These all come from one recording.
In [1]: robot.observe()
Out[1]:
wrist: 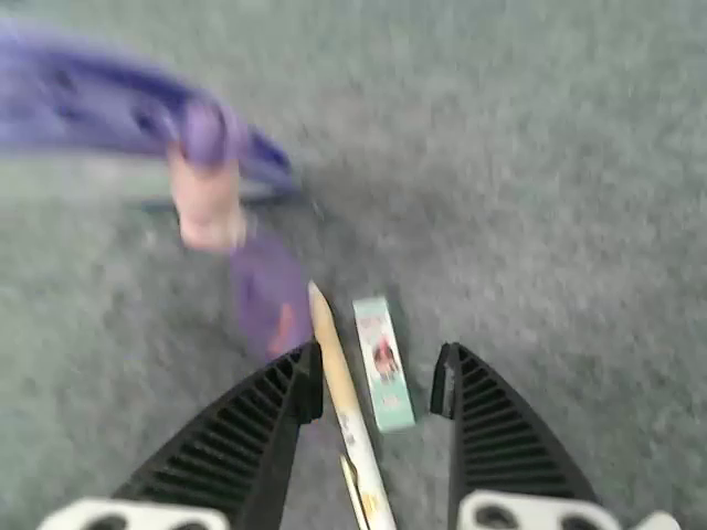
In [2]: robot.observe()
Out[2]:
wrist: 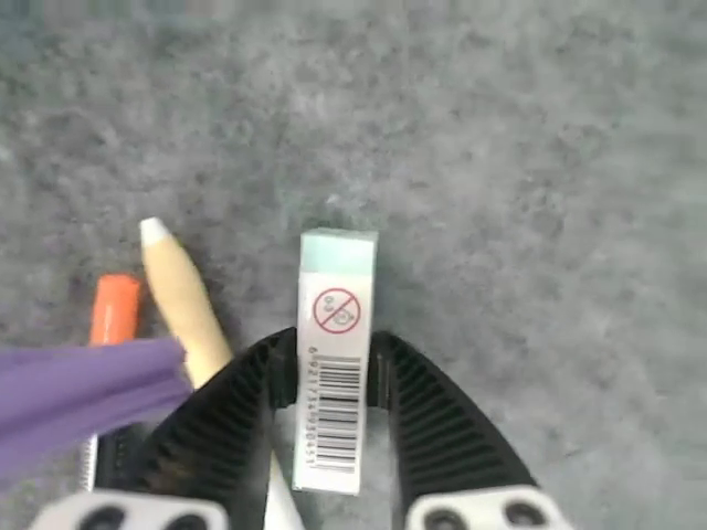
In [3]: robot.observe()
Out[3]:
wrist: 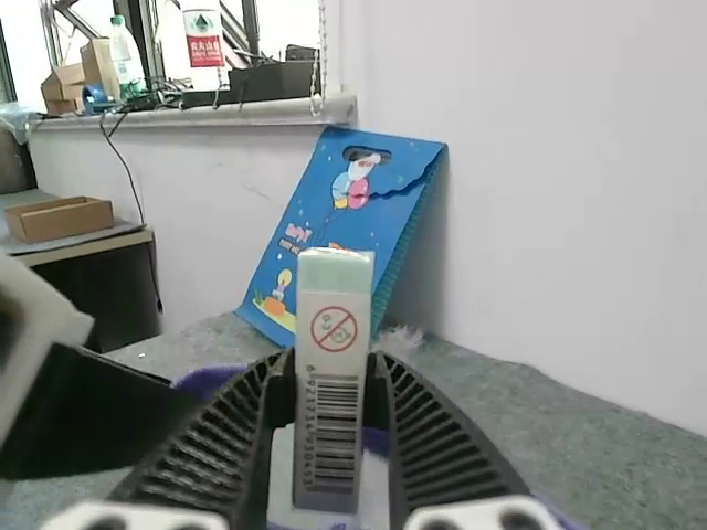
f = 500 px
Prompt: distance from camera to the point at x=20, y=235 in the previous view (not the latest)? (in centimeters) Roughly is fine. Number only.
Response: 12

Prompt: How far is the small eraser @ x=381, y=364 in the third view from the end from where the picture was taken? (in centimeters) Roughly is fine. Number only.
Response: 22

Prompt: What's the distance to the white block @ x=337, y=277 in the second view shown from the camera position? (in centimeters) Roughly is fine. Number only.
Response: 11

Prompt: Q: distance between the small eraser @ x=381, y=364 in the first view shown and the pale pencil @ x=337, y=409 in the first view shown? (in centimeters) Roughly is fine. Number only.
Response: 3

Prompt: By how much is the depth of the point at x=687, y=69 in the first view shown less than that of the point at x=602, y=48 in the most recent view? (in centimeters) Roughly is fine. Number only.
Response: 9

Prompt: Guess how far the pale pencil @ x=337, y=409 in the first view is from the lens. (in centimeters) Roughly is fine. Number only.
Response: 23

